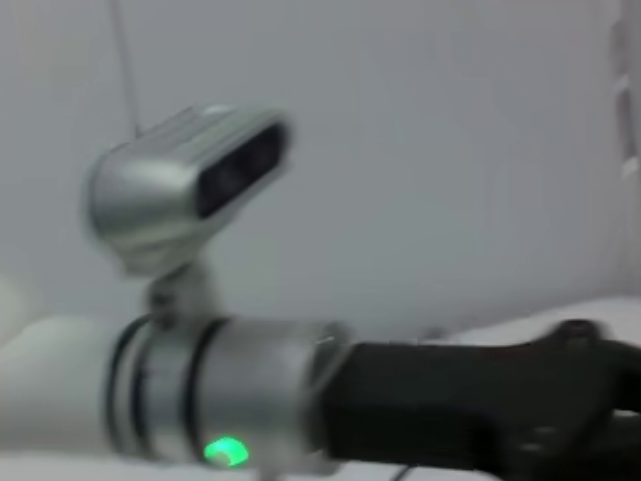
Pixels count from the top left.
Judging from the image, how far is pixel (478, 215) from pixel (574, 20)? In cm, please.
18.5 centimeters or so.
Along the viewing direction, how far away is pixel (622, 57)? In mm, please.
Depth: 943 millimeters.
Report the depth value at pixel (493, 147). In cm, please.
That's 92.9 centimeters.
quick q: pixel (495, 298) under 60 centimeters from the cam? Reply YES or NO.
NO
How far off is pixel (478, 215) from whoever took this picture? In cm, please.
93.8 centimeters.
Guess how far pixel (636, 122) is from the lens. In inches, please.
37.4 inches, roughly.
